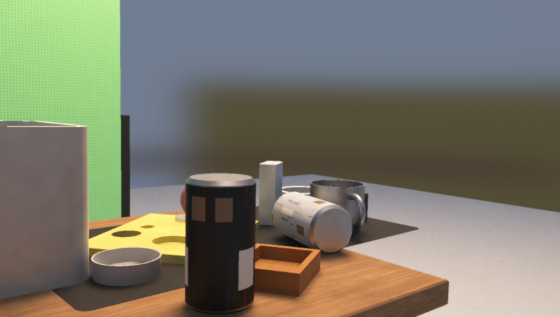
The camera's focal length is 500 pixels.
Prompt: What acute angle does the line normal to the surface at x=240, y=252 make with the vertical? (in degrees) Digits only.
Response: 90

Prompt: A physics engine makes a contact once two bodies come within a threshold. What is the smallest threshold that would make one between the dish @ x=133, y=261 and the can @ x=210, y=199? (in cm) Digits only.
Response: 6

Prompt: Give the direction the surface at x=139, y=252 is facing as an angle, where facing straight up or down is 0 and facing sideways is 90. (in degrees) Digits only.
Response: 88

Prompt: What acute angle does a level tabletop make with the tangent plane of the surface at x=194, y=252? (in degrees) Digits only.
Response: 90

